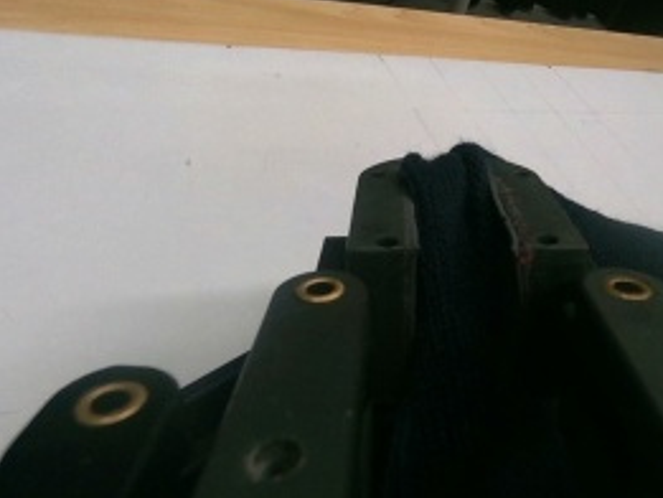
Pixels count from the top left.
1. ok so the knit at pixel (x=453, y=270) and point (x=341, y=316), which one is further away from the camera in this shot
knit at pixel (x=453, y=270)
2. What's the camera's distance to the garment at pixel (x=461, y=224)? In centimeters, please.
10.0
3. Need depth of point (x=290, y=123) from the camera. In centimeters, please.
23.9
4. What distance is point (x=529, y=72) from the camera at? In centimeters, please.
32.6
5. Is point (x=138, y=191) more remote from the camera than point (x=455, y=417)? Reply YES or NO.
YES
